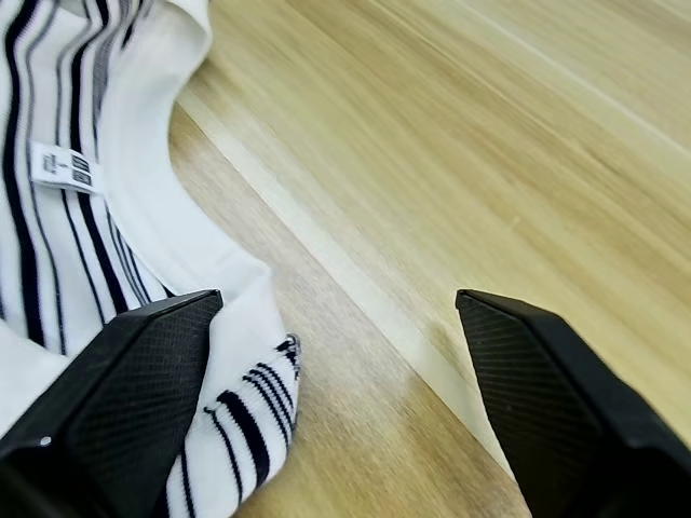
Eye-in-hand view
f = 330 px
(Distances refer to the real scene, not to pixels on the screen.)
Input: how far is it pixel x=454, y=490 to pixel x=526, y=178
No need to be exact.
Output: They're about 13 cm apart.
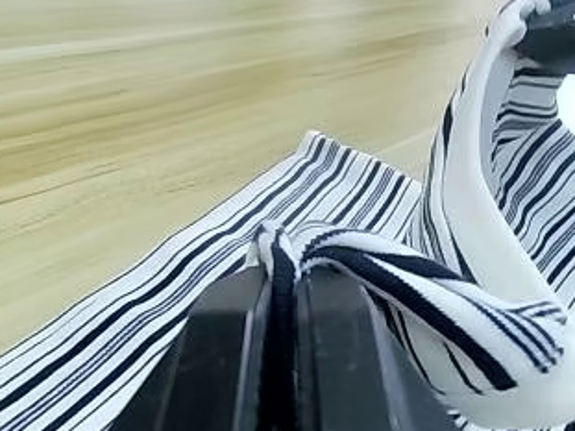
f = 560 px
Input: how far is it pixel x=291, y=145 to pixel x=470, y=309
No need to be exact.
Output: They're about 27 cm apart.
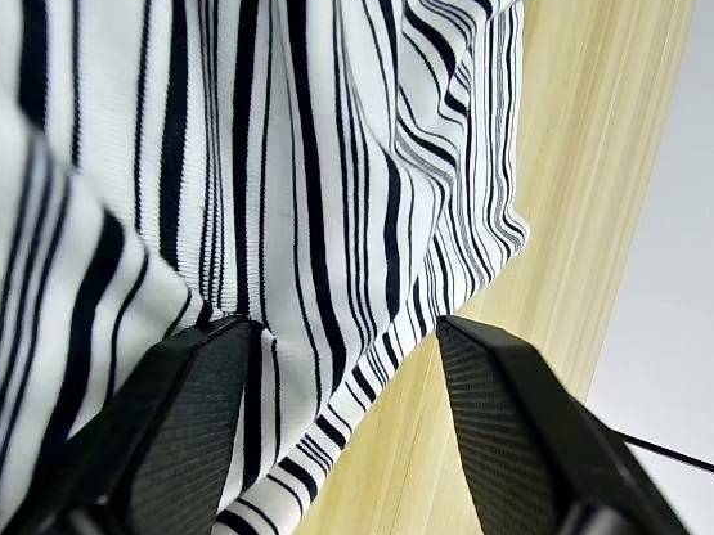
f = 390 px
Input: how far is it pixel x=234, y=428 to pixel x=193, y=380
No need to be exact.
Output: They're about 3 cm apart.
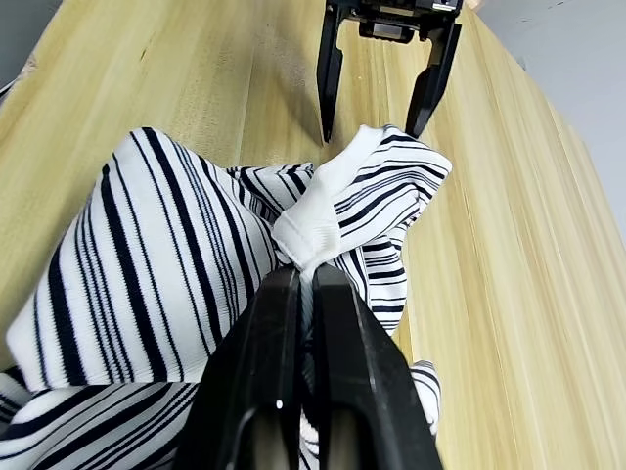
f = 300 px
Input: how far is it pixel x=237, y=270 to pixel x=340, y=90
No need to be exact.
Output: They're about 22 cm apart.
